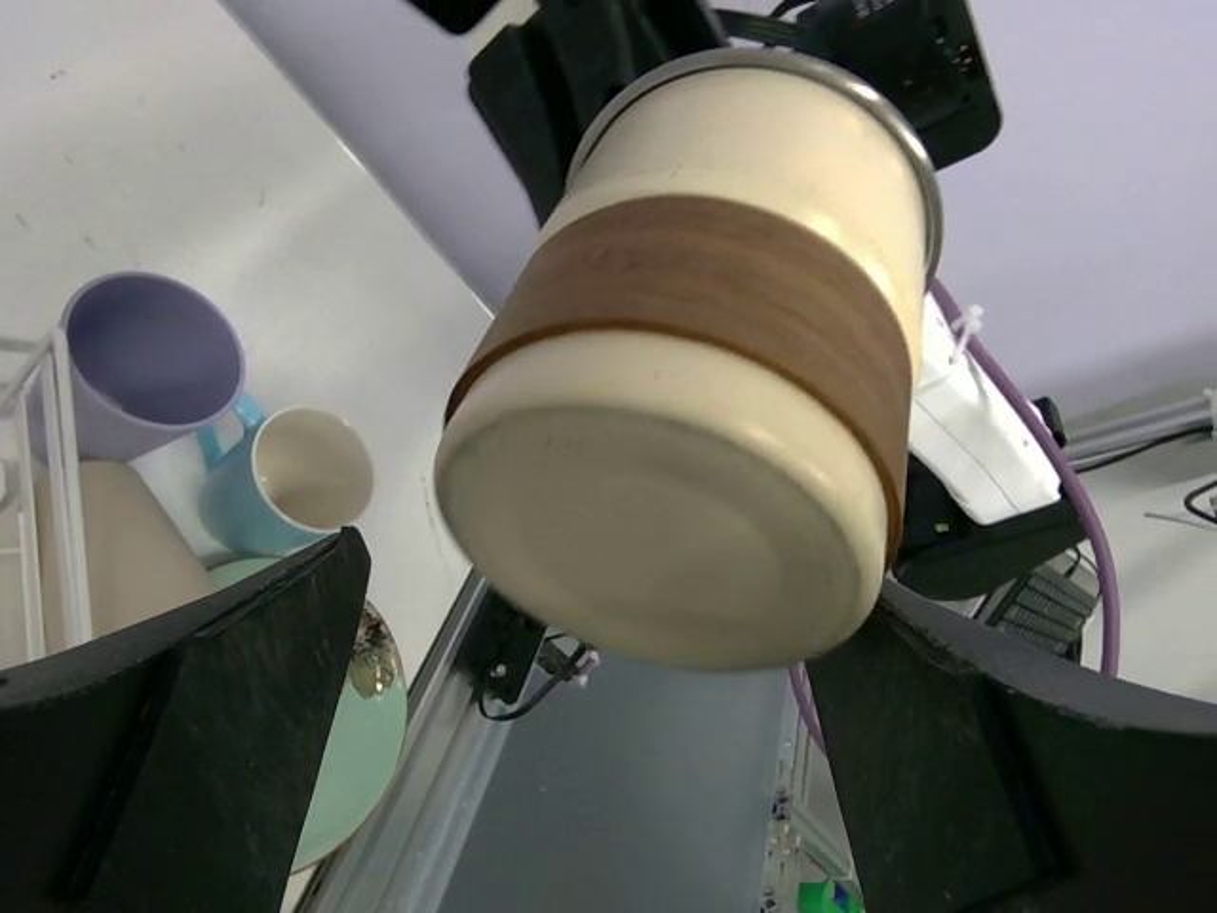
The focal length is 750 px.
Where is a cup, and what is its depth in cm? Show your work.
Position in the image: (293, 484)
Opposite edges: (208, 474), (373, 474)
Size in pixels = 373 - 208 = 165 px
Actual size: about 10.3 cm
Distance from the camera = focal length * actual size / size in pixels = 750 * 10.3 / 165 = 46.8 cm
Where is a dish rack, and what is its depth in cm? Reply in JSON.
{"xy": [48, 446], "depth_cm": 35.7}
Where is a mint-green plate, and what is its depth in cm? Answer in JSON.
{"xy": [356, 771], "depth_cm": 51.0}
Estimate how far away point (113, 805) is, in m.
0.07
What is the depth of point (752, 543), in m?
0.10
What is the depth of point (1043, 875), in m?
0.07
